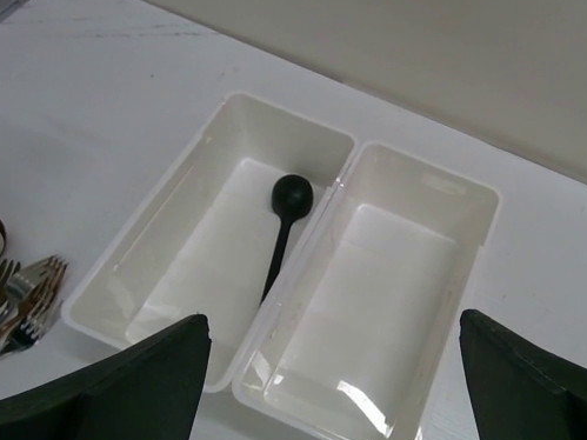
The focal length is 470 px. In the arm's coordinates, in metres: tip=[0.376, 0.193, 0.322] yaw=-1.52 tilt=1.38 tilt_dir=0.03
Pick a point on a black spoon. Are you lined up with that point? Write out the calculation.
Black spoon: at (287, 206)
Going straight down, the gripper lands at: (319, 429)
Error right in the picture ≈ -0.036 m
Error up in the picture ≈ 0.229 m
Picture right, in the arm's axes = (cos(yaw), sin(yaw)) = (cos(-1.52), sin(-1.52)) = (0.051, -0.999)
Picture up, in the arm's axes = (-sin(yaw), cos(yaw)) = (0.999, 0.051)
Move = error right × picture right + error up × picture up = -0.036 × (0.051, -0.999) + 0.229 × (0.999, 0.051) = (0.227, 0.048) m
Target = tip + move = (0.376, 0.193) + (0.227, 0.048) = (0.603, 0.241) m
Distance to move = √(0.227² + 0.048²) = 0.232 m
Lined up (within 0.02 m)? 0.232 ≥ 0.02, so no
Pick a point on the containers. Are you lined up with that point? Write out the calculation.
Containers: at (225, 106)
Going straight down, the gripper lands at: (319, 429)
Error right in the picture ≈ -0.099 m
Error up in the picture ≈ 0.297 m
Picture right, in the arm's axes = (cos(yaw), sin(yaw)) = (cos(-1.52), sin(-1.52)) = (0.051, -0.999)
Picture up, in the arm's axes = (-sin(yaw), cos(yaw)) = (0.999, 0.051)
Move = error right × picture right + error up × picture up = -0.099 × (0.051, -0.999) + 0.297 × (0.999, 0.051) = (0.292, 0.114) m
Target = tip + move = (0.376, 0.193) + (0.292, 0.114) = (0.668, 0.307) m
Distance to move = √(0.292² + 0.114²) = 0.313 m
Lined up (within 0.02 m)? 0.313 ≥ 0.02, so no
